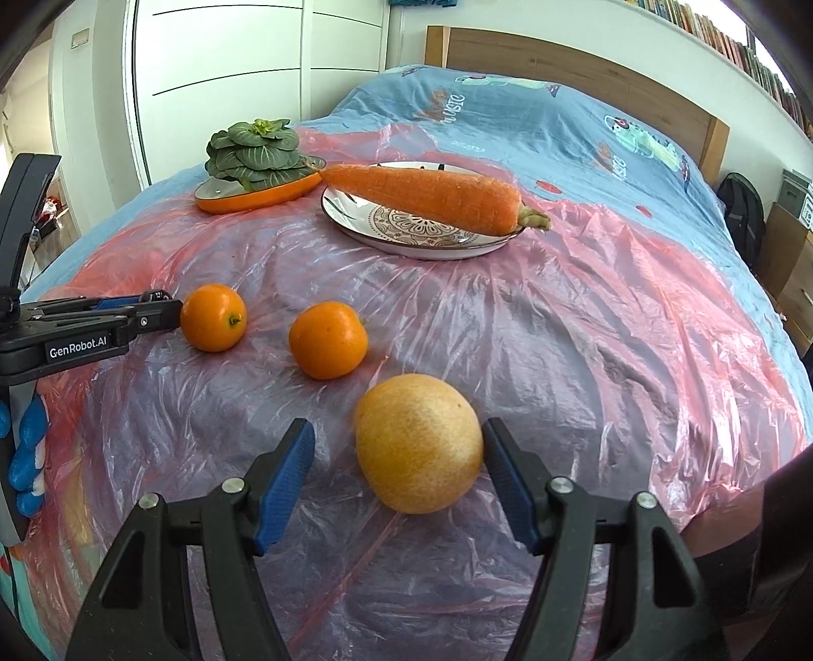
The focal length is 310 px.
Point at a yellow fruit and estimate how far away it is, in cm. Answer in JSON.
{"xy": [418, 443], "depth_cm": 9.3}
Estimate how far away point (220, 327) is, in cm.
14.9
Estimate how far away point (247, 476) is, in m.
0.076
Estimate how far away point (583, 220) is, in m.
0.284
